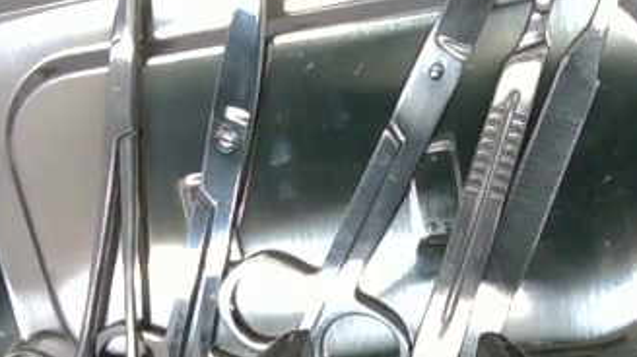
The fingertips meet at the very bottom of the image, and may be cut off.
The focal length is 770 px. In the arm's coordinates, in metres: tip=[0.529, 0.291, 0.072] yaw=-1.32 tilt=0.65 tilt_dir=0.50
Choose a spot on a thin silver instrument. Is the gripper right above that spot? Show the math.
Thin silver instrument: at (447, 317)
Spot straight below the gripper: (430, 281)
Gap right in the picture ≈ 0.005 m
Gap up in the picture ≈ -0.009 m
Picture right, in the arm's axes = (cos(yaw), sin(yaw)) = (cos(-1.32), sin(-1.32)) = (0.248, -0.969)
Picture up, in the arm's axes = (-sin(yaw), cos(yaw)) = (0.969, 0.248)
Move = gap right × picture right + gap up × picture up = 0.005 × (0.248, -0.969) + (-0.009) × (0.969, 0.248) = (-0.007, -0.007) m
New position = tip + move = (0.529, 0.291) + (-0.007, -0.007) = (0.522, 0.284) m
Distance to move = √((-0.007)² + (-0.007)²) = 0.010 m
Lined up (within 0.02 m)? 0.010 < 0.02, so yes
